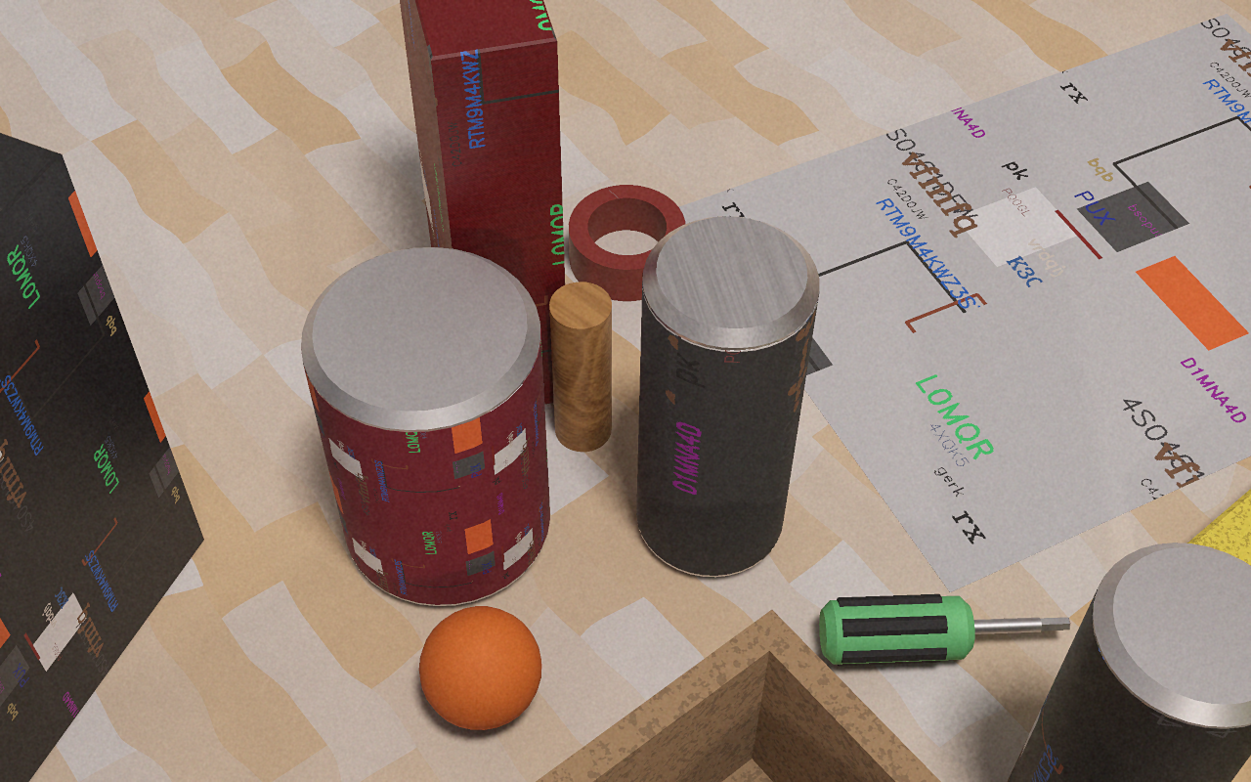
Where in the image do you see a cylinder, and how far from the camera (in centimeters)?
(582, 365), 55.4 centimeters

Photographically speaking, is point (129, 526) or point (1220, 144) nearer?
point (129, 526)

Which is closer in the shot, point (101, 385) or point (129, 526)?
point (101, 385)

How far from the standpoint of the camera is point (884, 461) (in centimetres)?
59.3

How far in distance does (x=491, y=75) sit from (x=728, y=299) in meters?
0.099

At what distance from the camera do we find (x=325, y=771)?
0.515 metres

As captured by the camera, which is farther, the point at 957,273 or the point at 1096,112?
the point at 1096,112

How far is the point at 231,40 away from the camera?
0.739 metres

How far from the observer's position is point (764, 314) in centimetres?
46.1

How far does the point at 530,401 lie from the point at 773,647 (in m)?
0.107

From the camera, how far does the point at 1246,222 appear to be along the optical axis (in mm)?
671

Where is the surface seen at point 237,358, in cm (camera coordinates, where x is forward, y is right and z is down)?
(62.1, -15.2, -1.3)

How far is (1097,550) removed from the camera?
0.570m

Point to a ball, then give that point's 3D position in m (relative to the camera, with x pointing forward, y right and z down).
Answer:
[480, 668], at (0.497, -0.045, 0.087)

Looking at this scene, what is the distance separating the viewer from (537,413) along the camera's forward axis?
0.505m

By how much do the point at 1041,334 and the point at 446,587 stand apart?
0.261 metres

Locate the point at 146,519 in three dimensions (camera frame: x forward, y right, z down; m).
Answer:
(0.525, -0.159, 0.043)

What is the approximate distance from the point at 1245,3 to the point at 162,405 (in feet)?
1.757

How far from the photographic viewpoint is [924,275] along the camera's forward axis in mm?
651
